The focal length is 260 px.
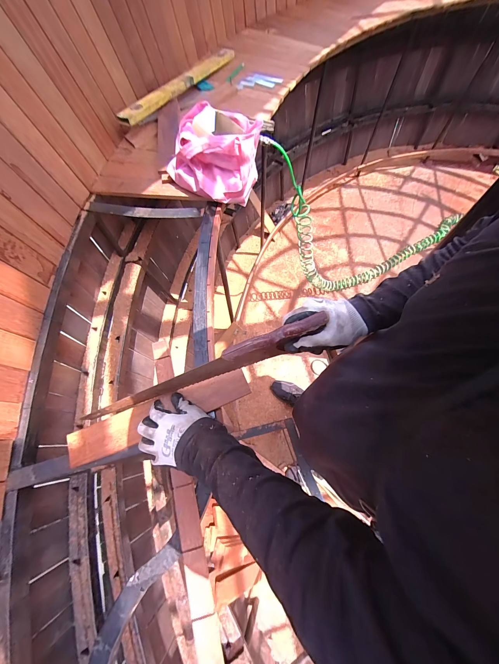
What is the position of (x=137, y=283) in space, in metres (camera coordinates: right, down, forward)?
(-0.404, -0.174, 0.919)

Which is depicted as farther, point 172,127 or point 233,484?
point 172,127

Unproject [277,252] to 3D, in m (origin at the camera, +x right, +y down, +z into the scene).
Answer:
(0.180, -0.517, 1.654)

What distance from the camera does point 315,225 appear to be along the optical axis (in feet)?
5.697

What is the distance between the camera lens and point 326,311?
356mm

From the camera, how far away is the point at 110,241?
0.843 m

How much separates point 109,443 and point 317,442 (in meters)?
0.360

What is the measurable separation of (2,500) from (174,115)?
1072mm

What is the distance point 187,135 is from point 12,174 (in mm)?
386

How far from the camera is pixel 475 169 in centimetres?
200.5

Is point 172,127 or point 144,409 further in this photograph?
point 172,127

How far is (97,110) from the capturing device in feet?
2.415

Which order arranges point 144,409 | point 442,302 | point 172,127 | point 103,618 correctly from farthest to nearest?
point 172,127
point 103,618
point 144,409
point 442,302

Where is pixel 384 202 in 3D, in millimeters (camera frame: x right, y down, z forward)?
(982, -948, 1858)

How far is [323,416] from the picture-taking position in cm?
36.1

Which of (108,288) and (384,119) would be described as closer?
(108,288)

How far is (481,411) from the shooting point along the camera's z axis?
6.20 inches

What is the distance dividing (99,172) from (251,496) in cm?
91.6

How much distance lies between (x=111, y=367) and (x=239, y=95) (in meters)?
1.039

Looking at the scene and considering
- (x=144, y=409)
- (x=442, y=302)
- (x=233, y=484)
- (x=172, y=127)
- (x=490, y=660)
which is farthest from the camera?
(x=172, y=127)

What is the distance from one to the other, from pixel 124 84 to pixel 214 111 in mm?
389

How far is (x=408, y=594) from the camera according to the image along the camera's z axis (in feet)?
0.539

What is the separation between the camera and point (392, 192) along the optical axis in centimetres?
190.6
